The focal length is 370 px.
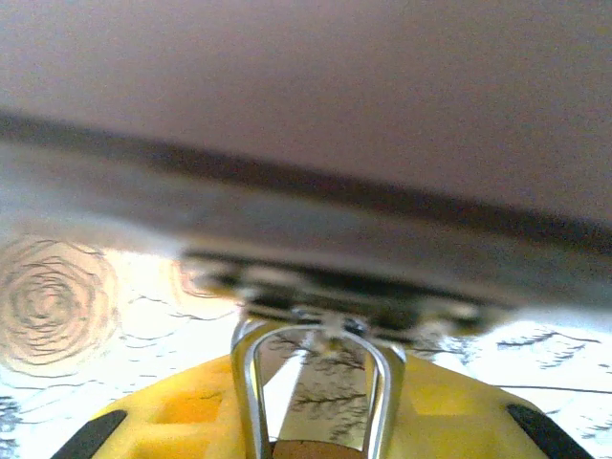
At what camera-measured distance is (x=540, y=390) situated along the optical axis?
10.0 cm

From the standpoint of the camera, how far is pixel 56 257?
3.88 inches

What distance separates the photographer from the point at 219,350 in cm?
9.7

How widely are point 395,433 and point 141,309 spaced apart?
71 mm

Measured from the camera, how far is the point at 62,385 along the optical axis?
0.094 m

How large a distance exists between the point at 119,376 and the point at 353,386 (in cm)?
6.1

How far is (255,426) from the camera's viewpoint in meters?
0.074

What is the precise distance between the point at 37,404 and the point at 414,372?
0.093m

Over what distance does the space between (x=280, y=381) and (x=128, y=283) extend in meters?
0.048

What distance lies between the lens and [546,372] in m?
0.101

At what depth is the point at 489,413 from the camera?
0.199ft

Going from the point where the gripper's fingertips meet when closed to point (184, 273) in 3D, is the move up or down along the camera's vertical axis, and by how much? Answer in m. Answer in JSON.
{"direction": "up", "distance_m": 0.023}

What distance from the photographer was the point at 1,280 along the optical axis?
97 millimetres

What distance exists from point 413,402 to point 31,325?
9.6 centimetres

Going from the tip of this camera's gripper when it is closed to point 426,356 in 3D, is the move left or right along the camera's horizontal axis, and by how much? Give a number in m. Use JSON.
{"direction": "right", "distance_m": 0.030}

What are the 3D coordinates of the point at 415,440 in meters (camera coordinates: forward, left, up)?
(0.055, -0.016, -0.031)

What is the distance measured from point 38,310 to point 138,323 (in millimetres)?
26

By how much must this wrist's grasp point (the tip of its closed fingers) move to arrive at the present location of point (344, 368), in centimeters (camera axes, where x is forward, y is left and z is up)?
(0.5, -0.8, -0.2)

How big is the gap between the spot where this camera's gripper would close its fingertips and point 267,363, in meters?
0.013

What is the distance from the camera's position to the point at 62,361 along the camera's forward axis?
0.095 m

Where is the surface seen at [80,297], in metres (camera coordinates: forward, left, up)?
(0.097, 0.060, -0.018)

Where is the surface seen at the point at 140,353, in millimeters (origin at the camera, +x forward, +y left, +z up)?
(96, 44, -32)
